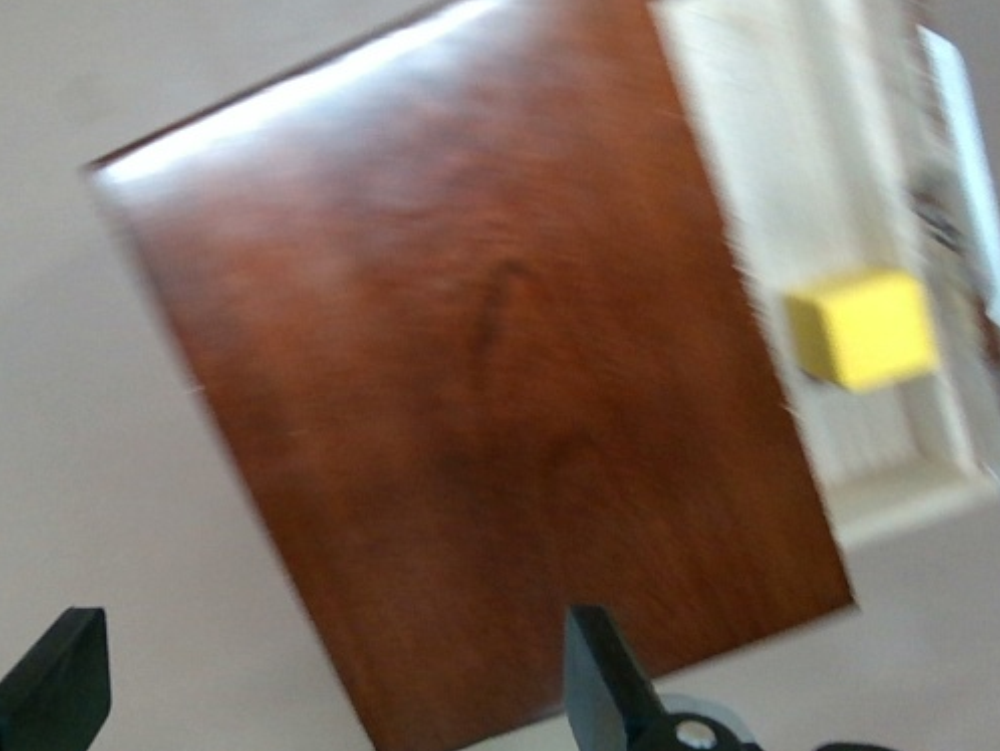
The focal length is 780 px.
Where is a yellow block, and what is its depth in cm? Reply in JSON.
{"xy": [864, 326], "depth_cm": 39.7}
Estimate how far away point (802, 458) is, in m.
0.366
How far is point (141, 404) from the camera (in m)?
0.587
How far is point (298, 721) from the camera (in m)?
0.641
